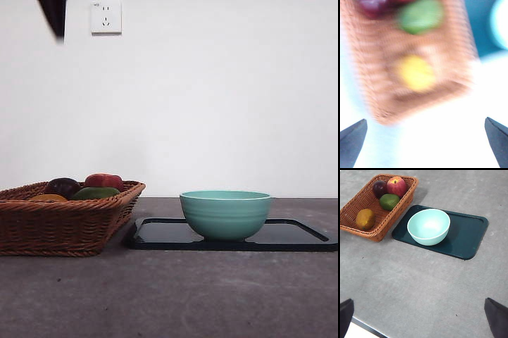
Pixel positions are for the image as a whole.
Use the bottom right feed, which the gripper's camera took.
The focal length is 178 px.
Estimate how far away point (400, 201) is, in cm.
57.1
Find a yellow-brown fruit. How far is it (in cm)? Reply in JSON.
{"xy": [365, 218], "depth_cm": 56.4}
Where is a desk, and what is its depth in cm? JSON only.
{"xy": [447, 293], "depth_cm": 42.7}
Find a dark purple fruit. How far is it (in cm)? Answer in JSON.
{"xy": [380, 187], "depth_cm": 63.0}
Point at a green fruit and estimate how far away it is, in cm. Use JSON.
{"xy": [389, 201], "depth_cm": 58.9}
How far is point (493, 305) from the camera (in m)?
0.109
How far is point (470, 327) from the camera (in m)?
0.376
